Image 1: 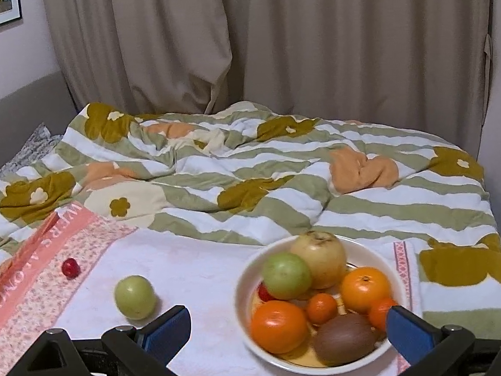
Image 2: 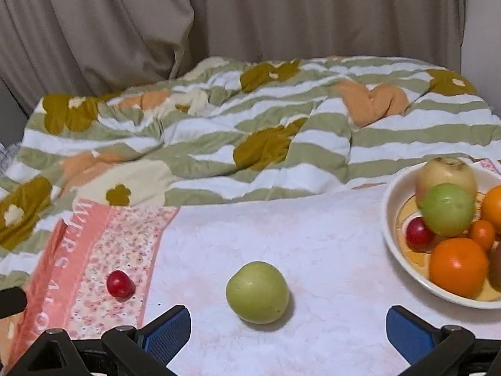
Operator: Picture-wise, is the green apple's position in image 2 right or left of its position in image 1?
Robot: Right
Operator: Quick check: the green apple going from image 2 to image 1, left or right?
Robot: Left
